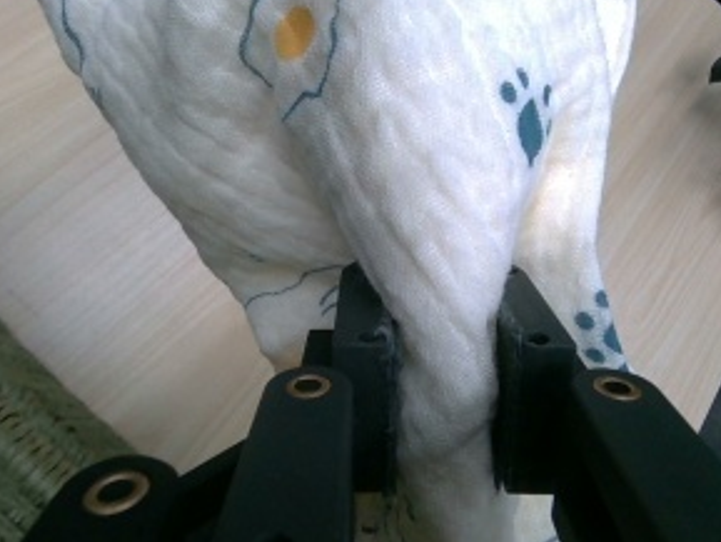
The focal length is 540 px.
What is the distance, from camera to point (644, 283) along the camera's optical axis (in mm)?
349

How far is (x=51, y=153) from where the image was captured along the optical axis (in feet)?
0.919

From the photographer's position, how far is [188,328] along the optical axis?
0.895ft

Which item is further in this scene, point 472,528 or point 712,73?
point 712,73

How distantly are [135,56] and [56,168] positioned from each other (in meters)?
0.223

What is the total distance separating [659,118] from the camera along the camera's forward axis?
1.298 ft

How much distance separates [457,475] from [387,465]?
1.2 cm

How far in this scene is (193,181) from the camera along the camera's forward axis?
95 millimetres

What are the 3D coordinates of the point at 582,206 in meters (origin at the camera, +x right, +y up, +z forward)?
(0.043, 0.013, 0.103)

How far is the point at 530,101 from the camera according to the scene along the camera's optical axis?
8.2cm

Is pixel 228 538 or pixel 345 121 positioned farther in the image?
pixel 345 121

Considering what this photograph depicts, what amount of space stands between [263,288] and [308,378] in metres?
0.042

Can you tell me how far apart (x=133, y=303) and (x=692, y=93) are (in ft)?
1.404

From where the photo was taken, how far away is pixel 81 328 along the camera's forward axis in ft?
0.857

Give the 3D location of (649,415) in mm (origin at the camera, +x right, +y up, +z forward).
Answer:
(36, -18, 65)

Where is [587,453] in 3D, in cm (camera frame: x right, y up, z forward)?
(2.8, -2.2, 6.5)

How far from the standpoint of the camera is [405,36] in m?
0.071

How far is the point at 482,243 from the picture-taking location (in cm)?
8.0

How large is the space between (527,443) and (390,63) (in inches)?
2.26

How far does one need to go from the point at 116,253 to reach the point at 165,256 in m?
0.023

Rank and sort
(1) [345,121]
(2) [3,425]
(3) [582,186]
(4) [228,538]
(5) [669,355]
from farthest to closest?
1. (5) [669,355]
2. (2) [3,425]
3. (3) [582,186]
4. (1) [345,121]
5. (4) [228,538]

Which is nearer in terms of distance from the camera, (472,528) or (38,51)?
(472,528)

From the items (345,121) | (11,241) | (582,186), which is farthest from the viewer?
(11,241)
